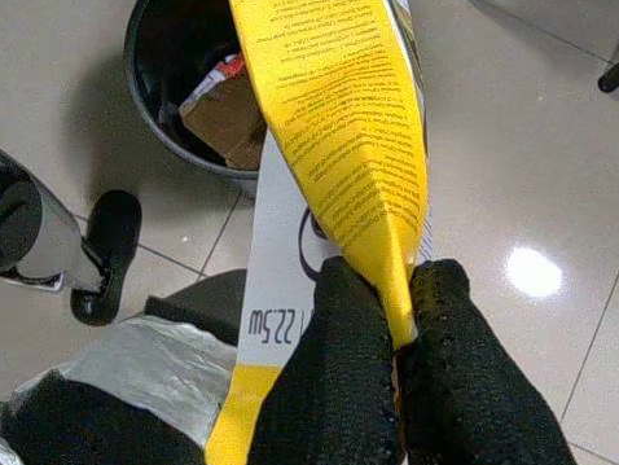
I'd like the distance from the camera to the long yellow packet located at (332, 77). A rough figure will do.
5 inches from the camera.
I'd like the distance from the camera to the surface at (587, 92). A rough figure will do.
30 inches from the camera.
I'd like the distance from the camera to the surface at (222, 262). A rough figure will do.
28 inches from the camera.
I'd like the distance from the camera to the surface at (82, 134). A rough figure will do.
29 inches from the camera.
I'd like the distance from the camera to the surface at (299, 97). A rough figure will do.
5 inches from the camera.
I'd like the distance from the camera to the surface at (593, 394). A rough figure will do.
28 inches from the camera.
